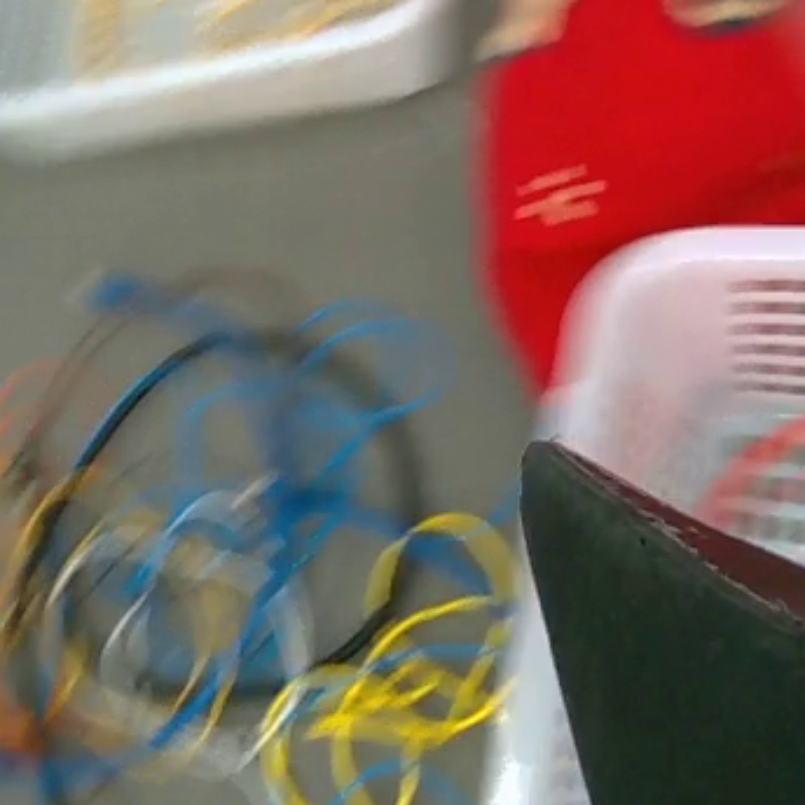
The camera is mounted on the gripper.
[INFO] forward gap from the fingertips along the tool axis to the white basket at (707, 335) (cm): 13
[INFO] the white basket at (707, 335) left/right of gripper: right
